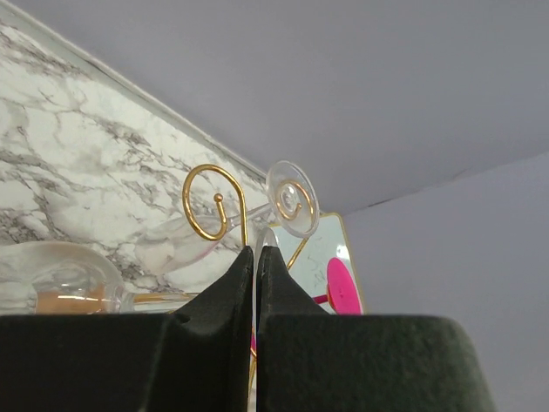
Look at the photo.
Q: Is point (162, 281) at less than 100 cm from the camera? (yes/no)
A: Yes.
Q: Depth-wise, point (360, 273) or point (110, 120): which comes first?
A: Pretty sure it's point (110, 120).
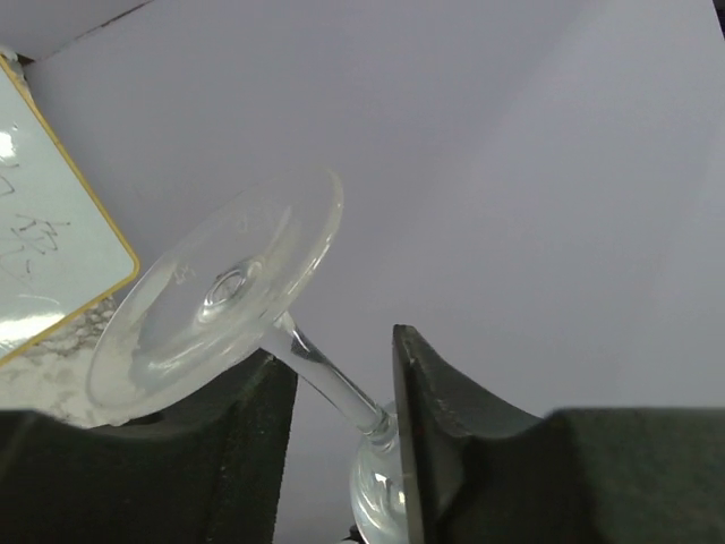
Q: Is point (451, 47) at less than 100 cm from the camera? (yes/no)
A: Yes.
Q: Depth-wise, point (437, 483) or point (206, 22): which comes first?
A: Pretty sure it's point (437, 483).
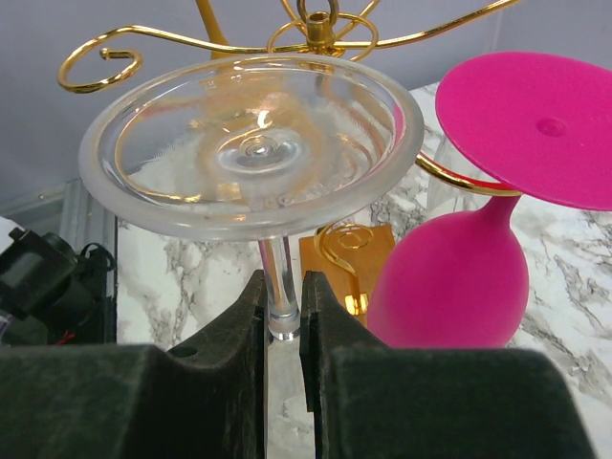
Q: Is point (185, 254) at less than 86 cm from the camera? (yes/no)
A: Yes.
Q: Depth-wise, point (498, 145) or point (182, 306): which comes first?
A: Pretty sure it's point (498, 145).
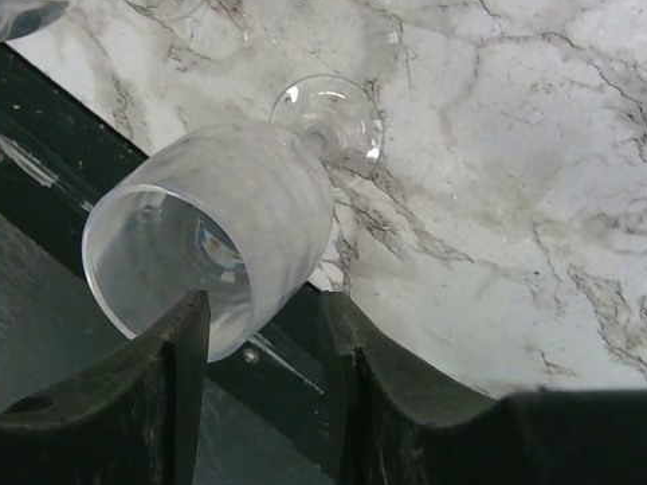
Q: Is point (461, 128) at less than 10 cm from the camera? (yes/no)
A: No.
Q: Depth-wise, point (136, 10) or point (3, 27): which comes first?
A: Pretty sure it's point (3, 27).
